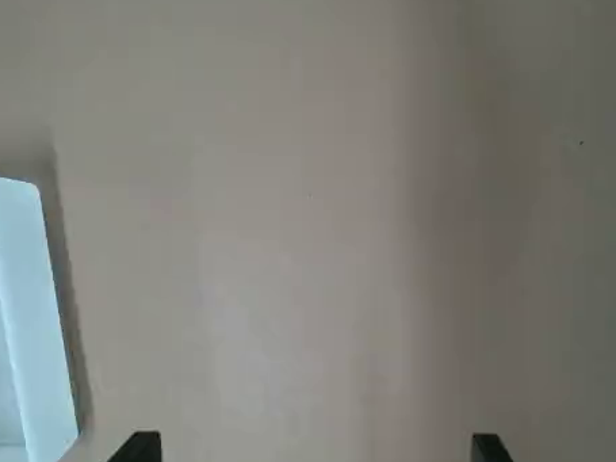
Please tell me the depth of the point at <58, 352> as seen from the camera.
0.596 metres.
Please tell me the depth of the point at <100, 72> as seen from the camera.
0.595 metres.
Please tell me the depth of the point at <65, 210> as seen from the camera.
0.605 metres.
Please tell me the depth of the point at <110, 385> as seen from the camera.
0.610 metres.
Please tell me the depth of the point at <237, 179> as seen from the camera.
0.587 metres.
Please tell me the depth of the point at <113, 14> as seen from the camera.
0.592 metres.
